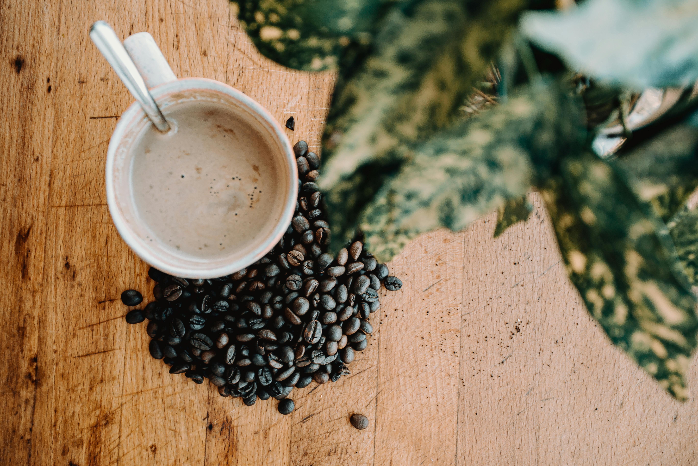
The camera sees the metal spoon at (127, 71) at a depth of 19.2 cm.
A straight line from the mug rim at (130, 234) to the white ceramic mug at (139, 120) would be 5.1 cm long.
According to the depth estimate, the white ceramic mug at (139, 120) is 21.7 cm from the camera.
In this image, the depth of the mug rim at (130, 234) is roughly 21.4 cm.
